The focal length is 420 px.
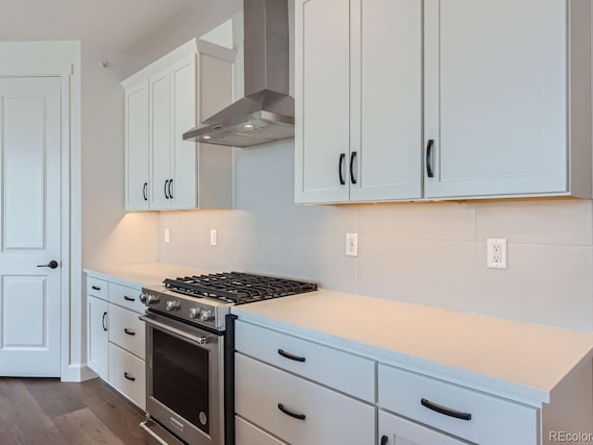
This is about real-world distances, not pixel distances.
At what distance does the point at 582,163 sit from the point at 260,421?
5.07 ft

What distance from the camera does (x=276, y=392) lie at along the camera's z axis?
1697 mm

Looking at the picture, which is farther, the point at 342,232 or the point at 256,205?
the point at 256,205

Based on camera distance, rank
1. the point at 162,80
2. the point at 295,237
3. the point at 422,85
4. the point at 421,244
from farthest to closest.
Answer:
the point at 162,80
the point at 295,237
the point at 421,244
the point at 422,85

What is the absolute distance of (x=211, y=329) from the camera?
1.95m

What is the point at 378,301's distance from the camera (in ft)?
6.77

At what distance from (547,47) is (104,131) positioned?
125 inches

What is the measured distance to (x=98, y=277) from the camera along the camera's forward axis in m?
3.12

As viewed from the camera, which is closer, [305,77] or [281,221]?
[305,77]

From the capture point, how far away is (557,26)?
4.22 feet

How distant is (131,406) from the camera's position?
2.89 m

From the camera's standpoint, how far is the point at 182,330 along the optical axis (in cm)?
208

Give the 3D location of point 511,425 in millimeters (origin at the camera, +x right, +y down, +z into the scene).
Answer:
(546, 518, 1087)

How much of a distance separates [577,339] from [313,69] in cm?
153

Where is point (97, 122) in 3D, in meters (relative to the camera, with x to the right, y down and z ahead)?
(-1.63, -0.82, 3.37)

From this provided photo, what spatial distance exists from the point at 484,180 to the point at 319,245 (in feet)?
3.68

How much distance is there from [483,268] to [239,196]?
169 cm

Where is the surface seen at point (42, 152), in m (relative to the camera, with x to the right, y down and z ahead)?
(-2.05, -0.56, 3.31)

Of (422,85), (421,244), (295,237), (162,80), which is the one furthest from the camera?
(162,80)

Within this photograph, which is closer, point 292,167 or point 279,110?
point 279,110

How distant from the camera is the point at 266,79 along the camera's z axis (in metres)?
2.45

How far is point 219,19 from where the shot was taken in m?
2.95

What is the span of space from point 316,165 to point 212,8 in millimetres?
1541
